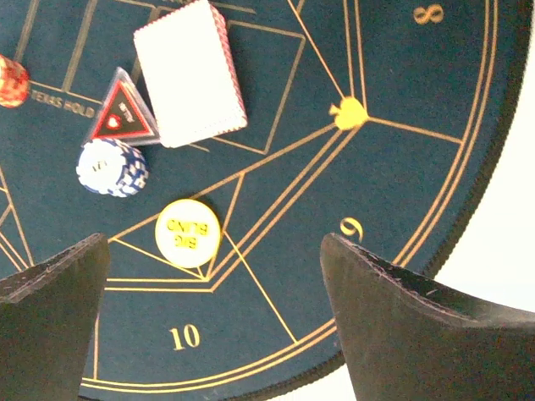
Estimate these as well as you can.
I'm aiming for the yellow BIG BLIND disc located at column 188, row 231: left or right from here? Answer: left
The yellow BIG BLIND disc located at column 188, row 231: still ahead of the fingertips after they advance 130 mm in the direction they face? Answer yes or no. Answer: No
